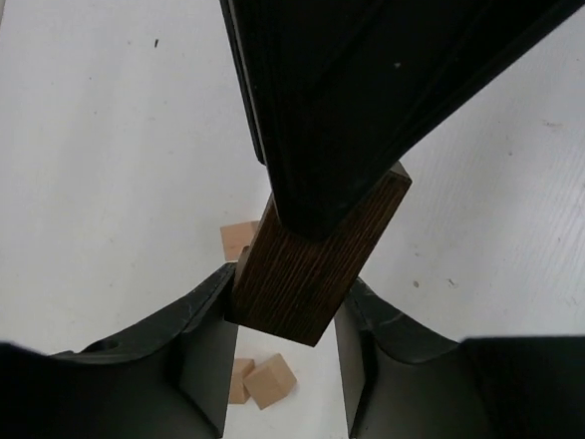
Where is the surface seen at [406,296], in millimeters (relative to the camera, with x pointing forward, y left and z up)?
(318, -94, -64)

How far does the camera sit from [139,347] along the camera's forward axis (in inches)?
2.88

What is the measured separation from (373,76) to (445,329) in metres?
0.287

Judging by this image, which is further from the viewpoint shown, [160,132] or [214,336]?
[160,132]

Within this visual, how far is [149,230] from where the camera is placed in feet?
1.247

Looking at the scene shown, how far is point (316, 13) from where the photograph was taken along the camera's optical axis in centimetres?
6.5

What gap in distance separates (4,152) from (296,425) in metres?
0.415

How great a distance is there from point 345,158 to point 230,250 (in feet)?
0.836

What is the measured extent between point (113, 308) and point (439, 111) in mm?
398

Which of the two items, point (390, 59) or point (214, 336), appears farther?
point (214, 336)

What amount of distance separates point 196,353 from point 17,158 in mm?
446

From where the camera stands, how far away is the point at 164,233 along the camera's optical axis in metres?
0.376

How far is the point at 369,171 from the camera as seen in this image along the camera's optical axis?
84 millimetres

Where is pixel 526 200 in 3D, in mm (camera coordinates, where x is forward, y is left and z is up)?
(292, -179, 15)

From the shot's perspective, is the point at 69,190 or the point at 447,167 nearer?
the point at 447,167

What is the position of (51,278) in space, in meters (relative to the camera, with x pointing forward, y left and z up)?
(0.414, 0.256, -0.063)

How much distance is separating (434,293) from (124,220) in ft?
0.974

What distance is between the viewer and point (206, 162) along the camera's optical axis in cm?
36.2

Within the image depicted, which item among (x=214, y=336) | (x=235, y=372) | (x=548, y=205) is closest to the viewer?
(x=214, y=336)

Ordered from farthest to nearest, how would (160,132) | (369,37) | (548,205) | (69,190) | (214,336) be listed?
1. (69,190)
2. (160,132)
3. (548,205)
4. (214,336)
5. (369,37)

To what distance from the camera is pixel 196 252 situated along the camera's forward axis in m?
0.367

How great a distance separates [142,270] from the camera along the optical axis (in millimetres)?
384

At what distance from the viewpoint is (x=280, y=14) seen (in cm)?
6.4
